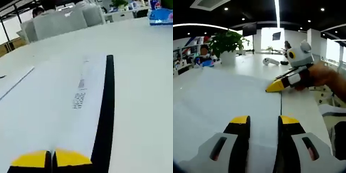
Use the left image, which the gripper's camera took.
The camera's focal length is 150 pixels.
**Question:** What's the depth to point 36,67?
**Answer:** 15.7 inches

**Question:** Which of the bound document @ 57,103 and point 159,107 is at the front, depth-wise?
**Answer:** point 159,107

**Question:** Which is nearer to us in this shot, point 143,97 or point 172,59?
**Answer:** point 143,97

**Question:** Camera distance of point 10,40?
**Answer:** 194.1 inches

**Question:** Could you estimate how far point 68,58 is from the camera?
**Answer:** 15.9 inches

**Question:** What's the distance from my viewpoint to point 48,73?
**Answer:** 13.0 inches

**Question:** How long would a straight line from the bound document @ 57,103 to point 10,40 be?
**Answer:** 226.7 inches

